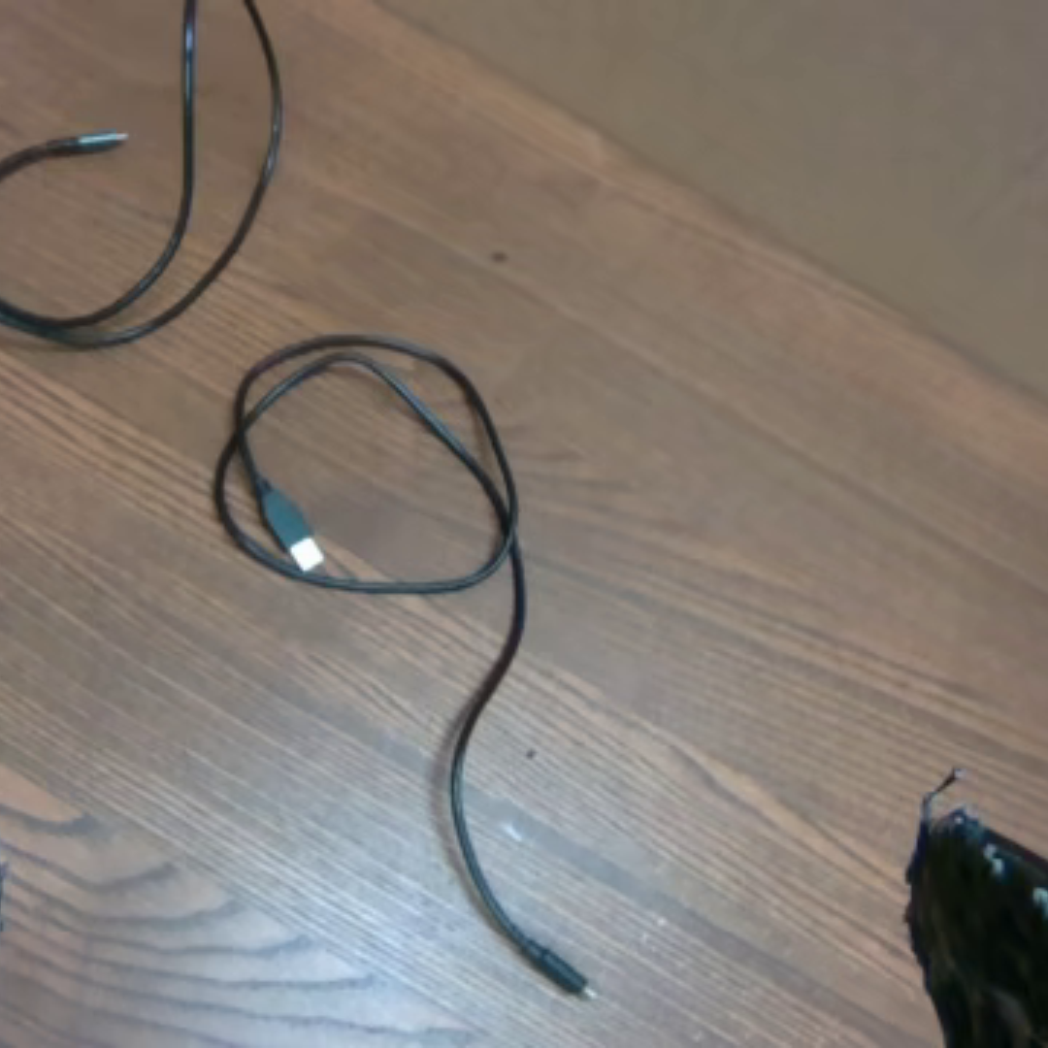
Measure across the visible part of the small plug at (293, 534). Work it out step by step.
Actual size ≈ 4.8 cm
Edge pixels: (263, 484), (314, 569)
Apparent size = √((314 - 263)² + (569 - 484)²) = 99 px
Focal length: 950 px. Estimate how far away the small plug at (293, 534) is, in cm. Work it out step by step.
Distance from the camera = focal length · actual size / apparent size = 950 · 4.8 / 99 = 46.1 cm
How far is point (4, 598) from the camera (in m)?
0.409
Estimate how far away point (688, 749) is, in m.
0.470
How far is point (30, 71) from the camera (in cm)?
53.7
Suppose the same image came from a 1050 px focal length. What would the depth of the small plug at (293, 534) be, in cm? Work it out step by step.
Distance from the camera = focal length · actual size / apparent size = 1050 · 4.8 / 99 = 50.9 cm
